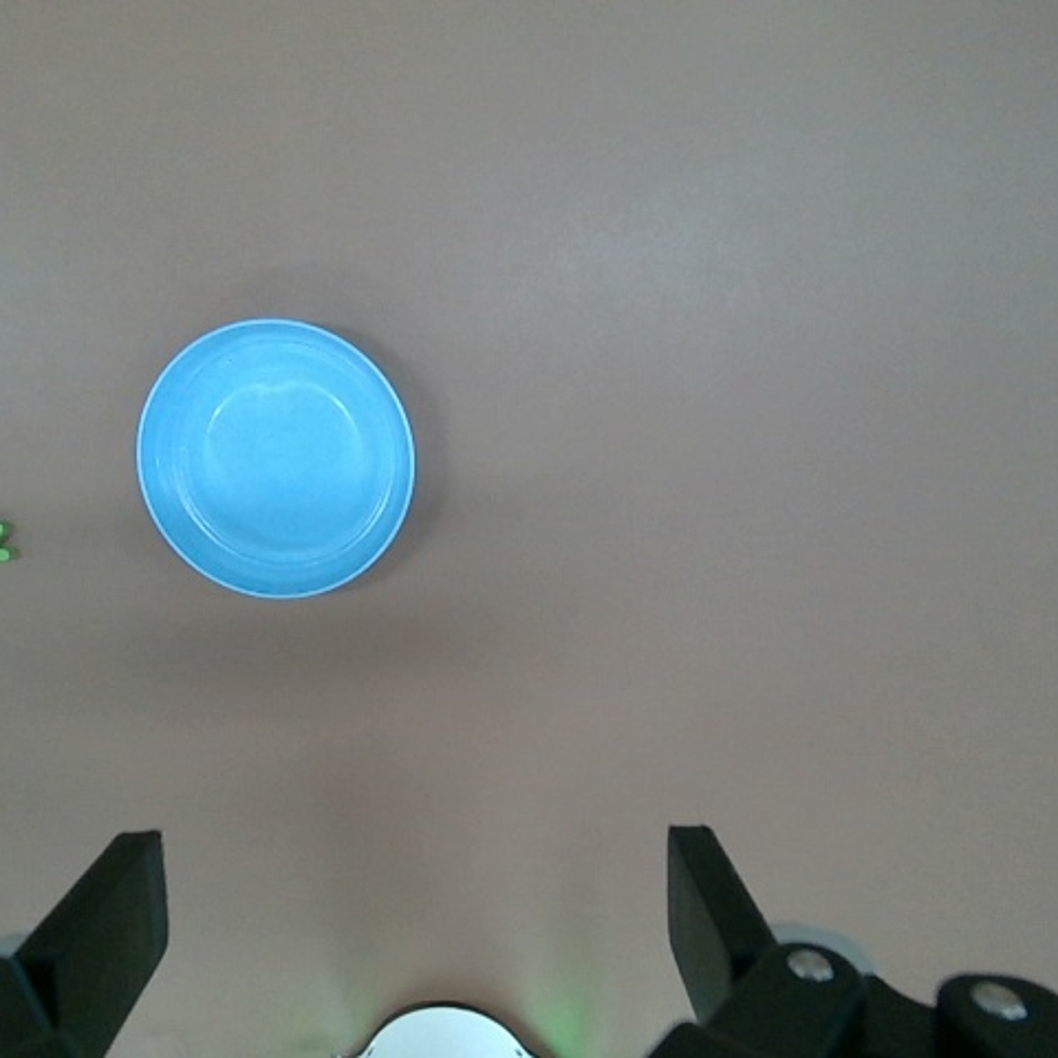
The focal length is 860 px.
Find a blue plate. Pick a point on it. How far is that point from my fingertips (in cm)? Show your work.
Where the fingertips would meet: pixel (416, 843), depth ≈ 16.4 cm
Blue plate: pixel (276, 459), depth ≈ 62.2 cm
Forward = object depth - fingertip depth = 62.2 - 16.4 = 45.8 cm
Right of the fingertips ≈ -13.2 cm
Down from the fingertips ≈ -11.3 cm
Straight-line distance = √(forward² + right² + down²) = √(45.8² + (-13.2)² + (-11.3)²) = 49.0 cm
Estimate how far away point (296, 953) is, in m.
0.707
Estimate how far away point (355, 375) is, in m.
0.602
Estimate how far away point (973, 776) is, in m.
0.649
